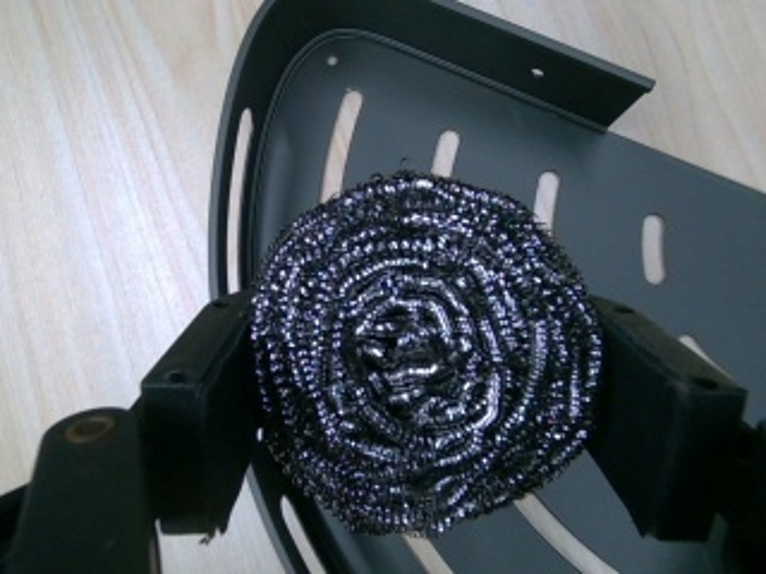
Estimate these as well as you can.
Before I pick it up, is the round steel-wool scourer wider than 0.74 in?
yes

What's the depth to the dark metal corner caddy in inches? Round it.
7 in

